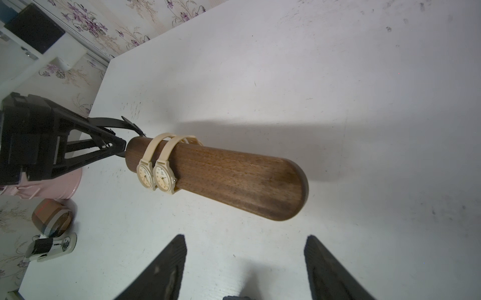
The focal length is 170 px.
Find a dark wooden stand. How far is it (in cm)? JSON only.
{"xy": [234, 181], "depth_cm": 15.8}
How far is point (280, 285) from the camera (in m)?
0.187
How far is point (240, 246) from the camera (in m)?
0.219
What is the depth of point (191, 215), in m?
0.267
